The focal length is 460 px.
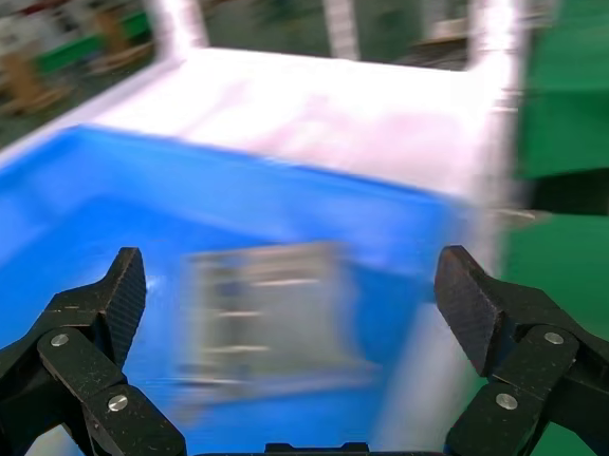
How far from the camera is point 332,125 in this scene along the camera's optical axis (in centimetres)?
61.7

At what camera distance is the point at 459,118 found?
1.900 feet

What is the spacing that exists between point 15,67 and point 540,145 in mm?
3698

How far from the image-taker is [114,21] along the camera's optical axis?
4247 millimetres

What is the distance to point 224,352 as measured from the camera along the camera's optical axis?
322 mm

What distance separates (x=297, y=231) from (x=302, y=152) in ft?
0.649

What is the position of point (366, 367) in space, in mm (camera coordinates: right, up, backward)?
(40, -92, -307)

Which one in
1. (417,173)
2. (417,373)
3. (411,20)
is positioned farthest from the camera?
(411,20)

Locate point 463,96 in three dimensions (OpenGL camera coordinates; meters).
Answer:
(0.204, 0.170, -0.618)

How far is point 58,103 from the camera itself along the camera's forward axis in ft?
11.758

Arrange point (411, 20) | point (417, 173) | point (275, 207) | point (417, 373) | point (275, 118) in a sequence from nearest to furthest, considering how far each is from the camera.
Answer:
point (417, 373), point (275, 207), point (417, 173), point (275, 118), point (411, 20)

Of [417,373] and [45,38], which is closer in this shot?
[417,373]

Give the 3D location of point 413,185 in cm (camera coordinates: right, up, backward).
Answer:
(11.1, 4.4, -48.7)

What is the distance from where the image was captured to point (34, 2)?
3.945m

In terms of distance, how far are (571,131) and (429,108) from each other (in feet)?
2.871

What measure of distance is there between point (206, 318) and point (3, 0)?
4717 millimetres

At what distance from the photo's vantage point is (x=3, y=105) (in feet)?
10.917

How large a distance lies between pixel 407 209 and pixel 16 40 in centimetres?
468.5

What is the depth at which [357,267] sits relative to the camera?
0.379 meters

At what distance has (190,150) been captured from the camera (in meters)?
0.393

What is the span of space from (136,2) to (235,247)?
5078 mm

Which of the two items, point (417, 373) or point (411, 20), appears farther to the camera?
point (411, 20)

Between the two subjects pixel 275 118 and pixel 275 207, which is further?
pixel 275 118
